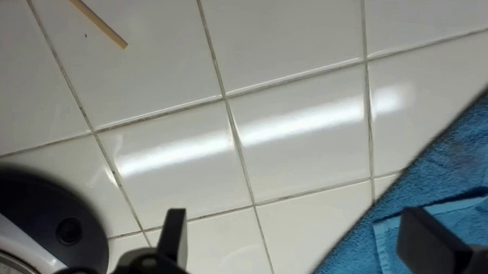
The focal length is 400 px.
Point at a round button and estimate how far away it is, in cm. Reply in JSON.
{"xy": [69, 231], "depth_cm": 34.7}
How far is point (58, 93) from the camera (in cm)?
30.6
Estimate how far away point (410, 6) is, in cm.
27.8
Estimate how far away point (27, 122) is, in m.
0.32
